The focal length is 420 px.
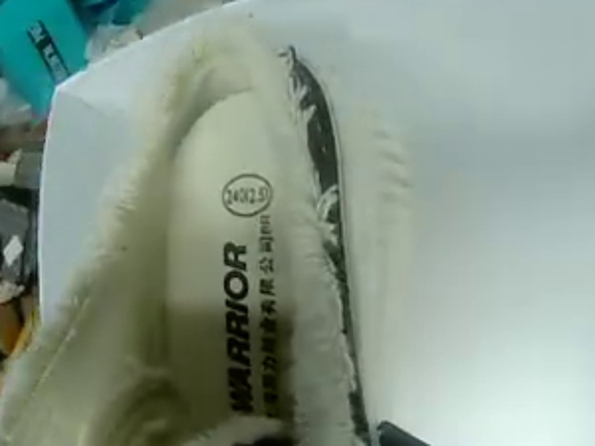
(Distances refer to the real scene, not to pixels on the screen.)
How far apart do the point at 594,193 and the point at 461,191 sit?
3.17 inches

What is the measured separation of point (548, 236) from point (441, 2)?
15.0 centimetres

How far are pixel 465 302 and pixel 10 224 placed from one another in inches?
52.78

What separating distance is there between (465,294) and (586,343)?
0.08m

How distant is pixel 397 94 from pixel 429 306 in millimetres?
117

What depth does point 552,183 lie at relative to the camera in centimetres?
20.6

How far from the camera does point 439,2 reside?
11.9 centimetres

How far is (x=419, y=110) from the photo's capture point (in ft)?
0.67

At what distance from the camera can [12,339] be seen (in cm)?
142.6

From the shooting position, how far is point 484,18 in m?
0.12

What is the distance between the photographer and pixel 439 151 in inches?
9.11

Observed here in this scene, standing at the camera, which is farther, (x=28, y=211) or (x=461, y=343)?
(x=28, y=211)

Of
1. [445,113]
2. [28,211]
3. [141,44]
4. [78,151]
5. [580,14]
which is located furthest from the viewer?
[28,211]

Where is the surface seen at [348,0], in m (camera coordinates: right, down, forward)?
(0.014, -0.073, 0.123)

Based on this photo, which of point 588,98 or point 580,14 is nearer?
point 580,14

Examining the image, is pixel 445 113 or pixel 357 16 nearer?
pixel 357 16

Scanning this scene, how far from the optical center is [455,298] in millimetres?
219

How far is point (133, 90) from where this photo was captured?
16.5 cm

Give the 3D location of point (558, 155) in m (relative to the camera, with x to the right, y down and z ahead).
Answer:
(0.148, -0.044, 0.206)

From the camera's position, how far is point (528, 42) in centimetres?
13.4

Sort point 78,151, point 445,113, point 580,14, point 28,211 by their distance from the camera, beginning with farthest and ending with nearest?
point 28,211 → point 445,113 → point 78,151 → point 580,14

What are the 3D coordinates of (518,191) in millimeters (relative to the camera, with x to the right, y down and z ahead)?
(123, -21, 213)

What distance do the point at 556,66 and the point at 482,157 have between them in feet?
0.27
